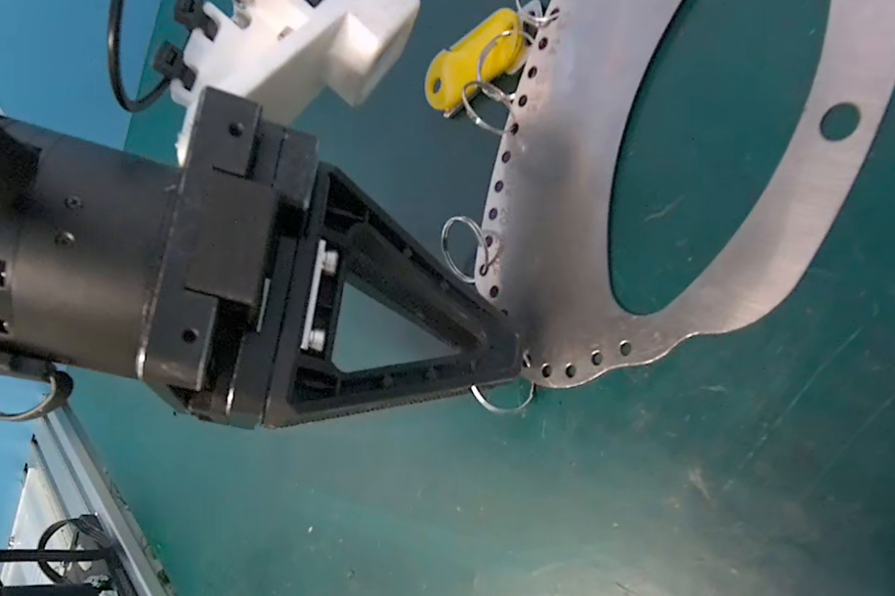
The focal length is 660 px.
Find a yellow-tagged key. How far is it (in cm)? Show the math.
Location: (473, 61)
Edges: (427, 100), (523, 26)
Size in pixels = √((523 - 427)² + (100 - 26)²) = 121 px
True size ≈ 4.6 cm
Distance = focal length × true size / size in pixels = 660 × 4.6 / 121 = 25.1 cm
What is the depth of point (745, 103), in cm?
17.8
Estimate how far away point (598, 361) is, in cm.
20.1
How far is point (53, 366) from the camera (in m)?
0.163
